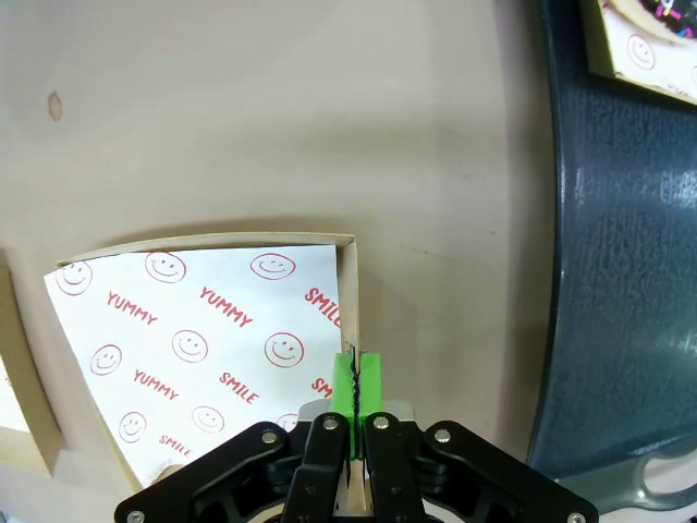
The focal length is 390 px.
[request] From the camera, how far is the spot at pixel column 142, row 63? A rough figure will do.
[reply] 6 inches
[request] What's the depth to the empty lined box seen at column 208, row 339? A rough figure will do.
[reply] 7 inches
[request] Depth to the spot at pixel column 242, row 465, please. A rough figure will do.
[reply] 3 inches
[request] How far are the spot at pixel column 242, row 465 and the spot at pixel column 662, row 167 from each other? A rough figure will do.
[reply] 8 inches
